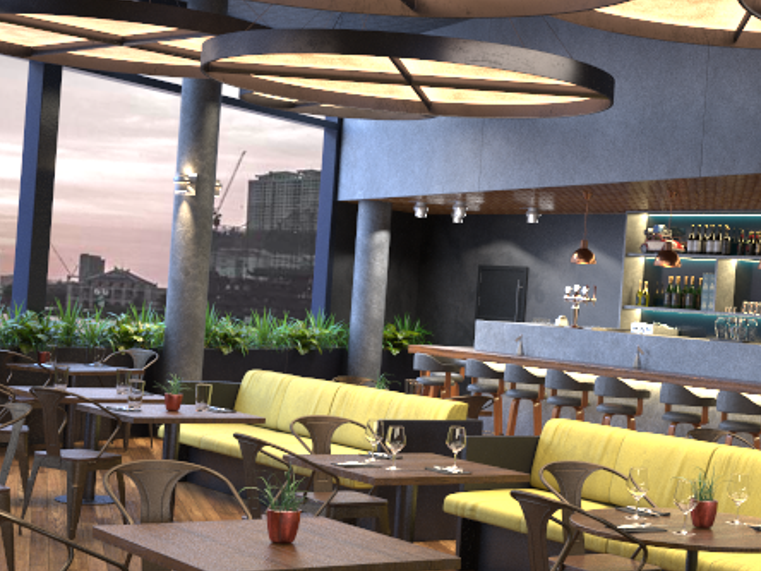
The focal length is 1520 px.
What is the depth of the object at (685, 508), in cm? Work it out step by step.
Edge pixels: (675, 476), (684, 534)
Real size ≈ 22.7 cm
Size in the image = √((684 − 675)² + (534 − 476)²) = 59 px
Depth = focal length × real size / size in the image = 1520 × 22.7 / 59 = 584.8 cm
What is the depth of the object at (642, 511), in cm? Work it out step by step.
Edge pixels: (614, 508), (671, 513)
Real size ≈ 24.3 cm
Size in the image = √((671 − 614)² + (513 − 508)²) = 57 px
Depth = focal length × real size / size in the image = 1520 × 24.3 / 57 = 648.0 cm
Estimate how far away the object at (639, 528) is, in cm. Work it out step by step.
Edge pixels: (614, 529), (663, 527)
Real size ≈ 19.1 cm
Size in the image = √((663 − 614)² + (529 − 527)²) = 49 px
Depth = focal length × real size / size in the image = 1520 × 19.1 / 49 = 592.5 cm
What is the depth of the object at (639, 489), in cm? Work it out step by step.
Edge pixels: (637, 467), (642, 517)
Real size ≈ 21.0 cm
Size in the image = √((642 − 637)² + (517 − 467)²) = 50 px
Depth = focal length × real size / size in the image = 1520 × 21.0 / 50 = 638.4 cm
